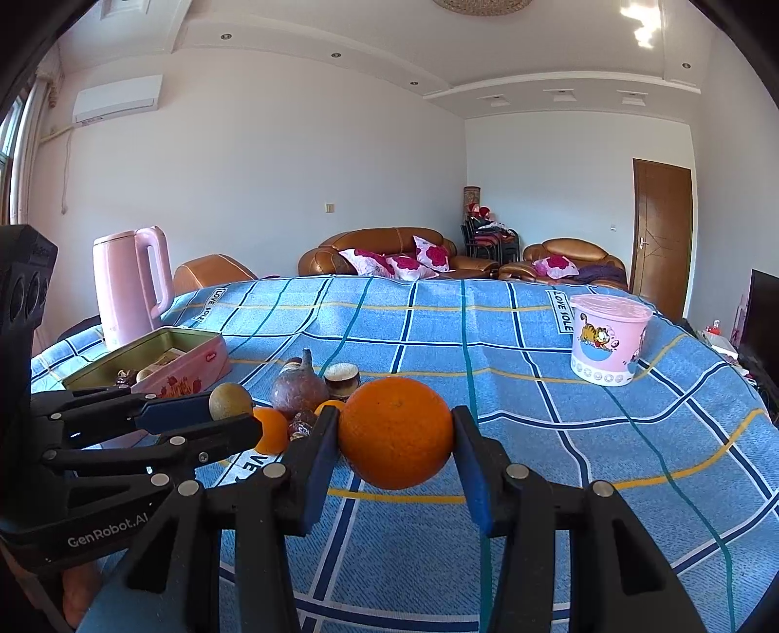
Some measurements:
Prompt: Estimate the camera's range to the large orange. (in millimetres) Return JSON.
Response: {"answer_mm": 98}

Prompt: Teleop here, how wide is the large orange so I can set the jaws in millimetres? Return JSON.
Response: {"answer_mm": 43}

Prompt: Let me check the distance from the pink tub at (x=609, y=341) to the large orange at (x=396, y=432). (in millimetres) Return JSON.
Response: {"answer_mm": 266}

